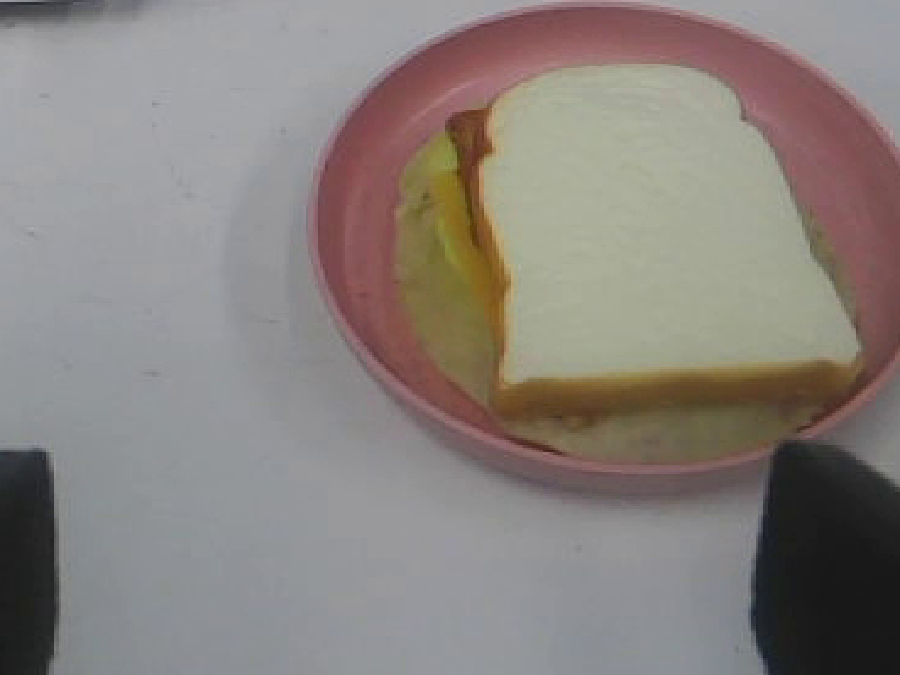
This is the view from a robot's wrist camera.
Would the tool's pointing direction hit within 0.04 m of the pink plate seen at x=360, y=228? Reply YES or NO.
NO

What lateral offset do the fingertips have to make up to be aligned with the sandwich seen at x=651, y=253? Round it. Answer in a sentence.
The lateral shift required before the jaws line up with the sandwich seen at x=651, y=253 is 8 cm to the right.

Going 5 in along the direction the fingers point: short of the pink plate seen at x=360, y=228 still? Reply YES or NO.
YES

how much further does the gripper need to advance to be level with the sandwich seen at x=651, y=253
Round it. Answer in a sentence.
Depth-wise, along the approach, the sandwich seen at x=651, y=253 lies in front of the fingers by 25 cm.

